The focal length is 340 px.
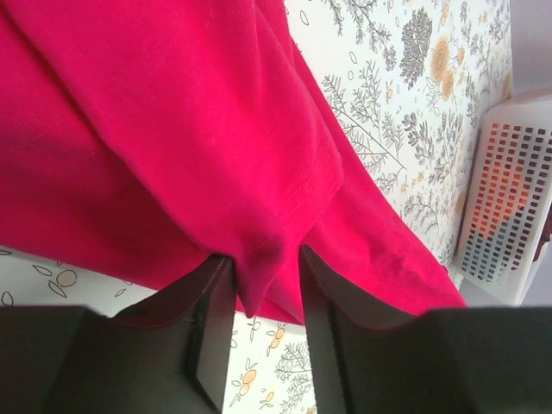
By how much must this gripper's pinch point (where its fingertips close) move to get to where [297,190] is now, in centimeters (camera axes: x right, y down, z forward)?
(1.5, -2.7, 1.1)

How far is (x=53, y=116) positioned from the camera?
0.09 metres

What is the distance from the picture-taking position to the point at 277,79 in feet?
0.46

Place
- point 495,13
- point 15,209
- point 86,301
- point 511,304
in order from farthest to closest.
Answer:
point 511,304 → point 495,13 → point 86,301 → point 15,209

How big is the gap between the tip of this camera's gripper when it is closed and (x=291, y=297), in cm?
5.6

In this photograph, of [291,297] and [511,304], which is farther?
[511,304]

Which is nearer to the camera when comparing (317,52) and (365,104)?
(317,52)

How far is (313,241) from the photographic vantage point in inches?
8.13

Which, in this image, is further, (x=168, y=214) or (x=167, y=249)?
(x=167, y=249)

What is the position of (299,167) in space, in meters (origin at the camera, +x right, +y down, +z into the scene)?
(0.014, -0.020, 0.159)

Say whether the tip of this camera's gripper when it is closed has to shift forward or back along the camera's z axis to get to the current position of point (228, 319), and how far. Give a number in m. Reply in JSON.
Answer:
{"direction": "back", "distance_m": 0.018}

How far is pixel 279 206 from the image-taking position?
152 mm

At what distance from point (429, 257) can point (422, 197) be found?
10.8 centimetres

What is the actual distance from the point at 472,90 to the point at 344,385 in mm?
465

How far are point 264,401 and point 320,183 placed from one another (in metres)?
0.19

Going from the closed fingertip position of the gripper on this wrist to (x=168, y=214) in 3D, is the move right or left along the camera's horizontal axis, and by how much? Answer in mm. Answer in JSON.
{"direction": "left", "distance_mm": 35}

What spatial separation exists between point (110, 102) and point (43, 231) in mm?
50

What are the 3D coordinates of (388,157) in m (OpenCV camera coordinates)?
(0.107, -0.047, 0.302)

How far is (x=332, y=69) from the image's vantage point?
8.42 inches

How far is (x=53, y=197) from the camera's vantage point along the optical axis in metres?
0.11

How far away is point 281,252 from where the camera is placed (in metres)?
0.15

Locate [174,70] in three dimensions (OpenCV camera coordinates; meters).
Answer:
(-0.030, -0.045, 0.108)

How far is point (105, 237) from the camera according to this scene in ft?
0.42

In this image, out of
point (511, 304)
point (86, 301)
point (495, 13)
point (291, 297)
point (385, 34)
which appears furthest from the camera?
point (511, 304)

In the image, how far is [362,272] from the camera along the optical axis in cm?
27.1

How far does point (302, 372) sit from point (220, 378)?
0.21 m

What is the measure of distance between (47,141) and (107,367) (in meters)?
0.08
